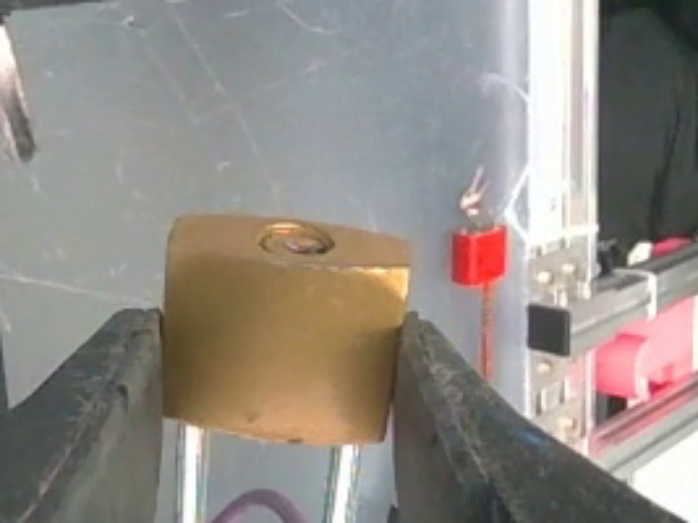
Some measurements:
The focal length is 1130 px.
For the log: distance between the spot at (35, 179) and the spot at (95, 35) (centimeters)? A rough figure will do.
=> Around 6 centimeters, point to point.
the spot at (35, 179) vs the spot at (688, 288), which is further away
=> That would be the spot at (688, 288).
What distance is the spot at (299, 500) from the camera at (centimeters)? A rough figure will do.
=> Looks like 59 centimeters.
